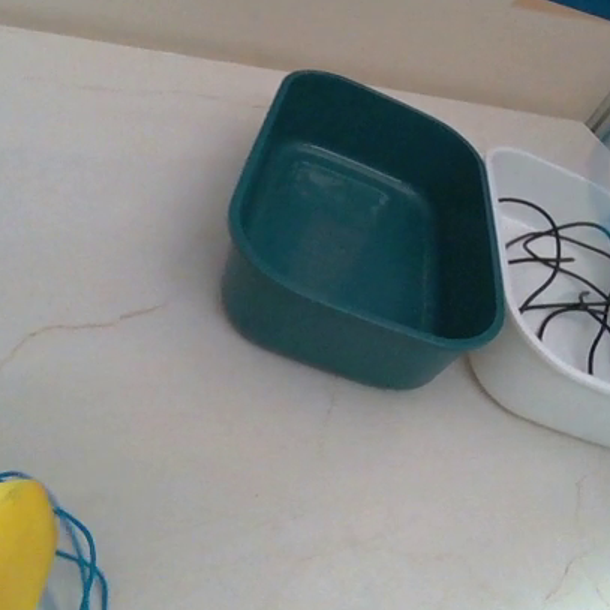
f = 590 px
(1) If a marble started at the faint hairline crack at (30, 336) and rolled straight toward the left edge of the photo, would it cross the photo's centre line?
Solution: No.
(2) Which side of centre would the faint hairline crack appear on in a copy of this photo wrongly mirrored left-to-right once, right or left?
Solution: Right.
